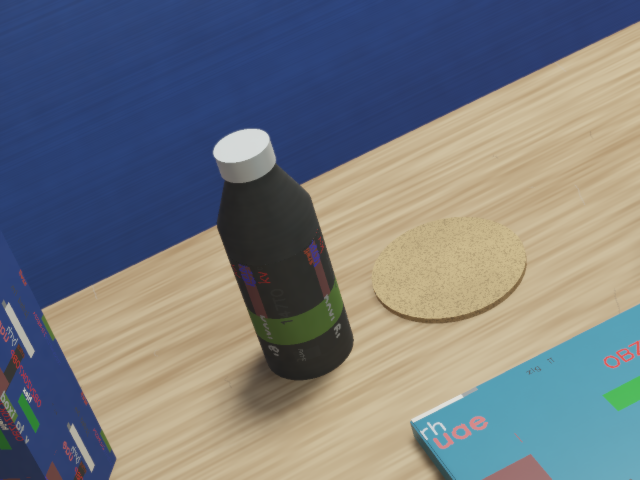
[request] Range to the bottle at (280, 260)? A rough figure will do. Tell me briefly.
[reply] The depth of the bottle at (280, 260) is 0.64 m.
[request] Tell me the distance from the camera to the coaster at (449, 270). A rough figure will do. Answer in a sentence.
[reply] Along the camera's viewing axis, the coaster at (449, 270) is 0.73 m out.
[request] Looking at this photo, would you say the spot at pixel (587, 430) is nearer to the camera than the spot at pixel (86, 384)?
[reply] Yes
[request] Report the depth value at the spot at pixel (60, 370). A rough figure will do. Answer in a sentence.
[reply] The z-distance from the camera to the spot at pixel (60, 370) is 0.62 m.
